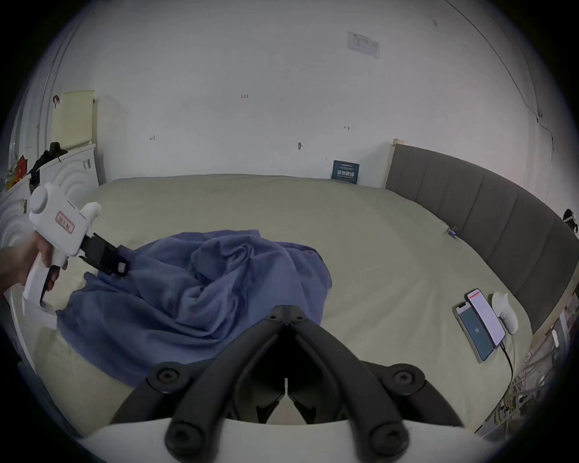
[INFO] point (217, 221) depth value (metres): 0.419
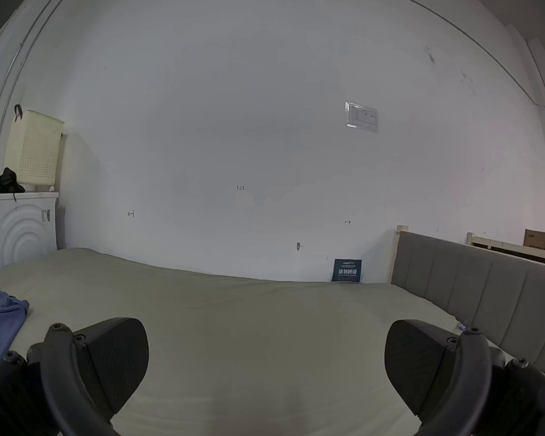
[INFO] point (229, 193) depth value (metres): 1.107
